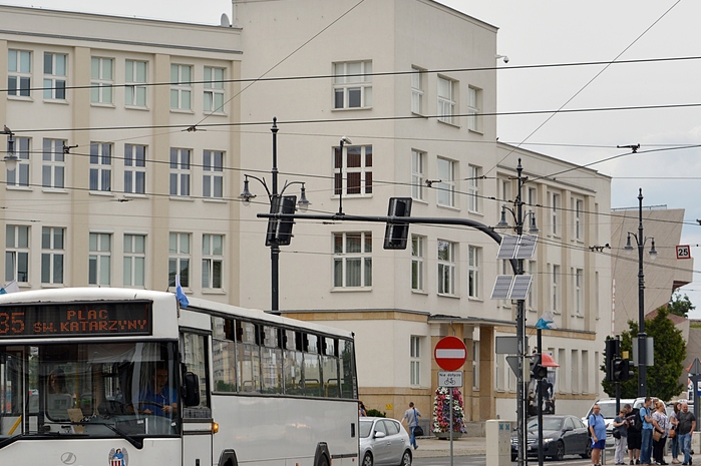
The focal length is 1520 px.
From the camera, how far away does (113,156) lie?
5843 cm

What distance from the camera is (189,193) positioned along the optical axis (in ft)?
197

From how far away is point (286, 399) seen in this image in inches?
756

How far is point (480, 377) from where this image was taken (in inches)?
2620

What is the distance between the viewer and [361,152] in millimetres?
60123

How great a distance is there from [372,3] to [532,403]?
70.9 ft

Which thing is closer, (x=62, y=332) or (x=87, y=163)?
(x=62, y=332)

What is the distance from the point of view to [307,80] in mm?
60554

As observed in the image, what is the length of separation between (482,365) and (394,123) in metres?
12.9

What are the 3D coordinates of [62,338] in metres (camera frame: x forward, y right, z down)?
(15.64, -2.98, 1.09)

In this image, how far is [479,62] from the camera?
65.5 meters

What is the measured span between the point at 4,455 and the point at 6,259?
4214cm

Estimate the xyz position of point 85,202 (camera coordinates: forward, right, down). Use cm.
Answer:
(5786, -1014, -116)

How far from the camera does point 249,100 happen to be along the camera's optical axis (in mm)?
60544

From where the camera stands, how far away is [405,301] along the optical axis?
197 feet

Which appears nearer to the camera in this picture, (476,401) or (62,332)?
(62,332)

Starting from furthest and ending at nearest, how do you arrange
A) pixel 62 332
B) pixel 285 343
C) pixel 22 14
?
1. pixel 22 14
2. pixel 285 343
3. pixel 62 332

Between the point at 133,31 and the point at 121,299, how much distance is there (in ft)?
146

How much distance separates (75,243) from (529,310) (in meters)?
25.4

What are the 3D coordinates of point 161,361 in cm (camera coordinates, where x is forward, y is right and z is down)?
(1552, -194, 132)

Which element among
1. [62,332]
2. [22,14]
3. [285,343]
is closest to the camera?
[62,332]

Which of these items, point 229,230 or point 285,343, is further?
point 229,230

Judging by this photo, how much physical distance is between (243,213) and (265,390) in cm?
4280
